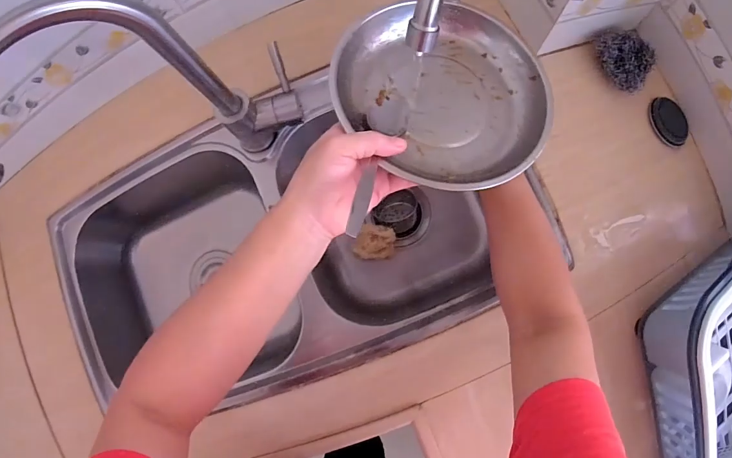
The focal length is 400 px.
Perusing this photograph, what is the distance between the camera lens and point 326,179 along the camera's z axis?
294mm

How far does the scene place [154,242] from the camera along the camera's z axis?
2.061ft

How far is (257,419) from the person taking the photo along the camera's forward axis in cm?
45.0

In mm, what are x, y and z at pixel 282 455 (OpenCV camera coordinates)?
(-104, 292, 443)

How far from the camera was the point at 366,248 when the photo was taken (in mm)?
601

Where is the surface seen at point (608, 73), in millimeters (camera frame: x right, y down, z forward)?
(347, -221, 453)

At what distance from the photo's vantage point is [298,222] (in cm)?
29.7

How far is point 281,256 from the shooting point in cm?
29.7

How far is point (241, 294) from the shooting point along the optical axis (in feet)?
0.943

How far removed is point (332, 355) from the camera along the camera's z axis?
0.468 meters

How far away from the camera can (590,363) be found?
293 mm

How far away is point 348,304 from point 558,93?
44.5 cm

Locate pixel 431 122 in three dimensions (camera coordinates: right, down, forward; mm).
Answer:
(63, -100, 361)
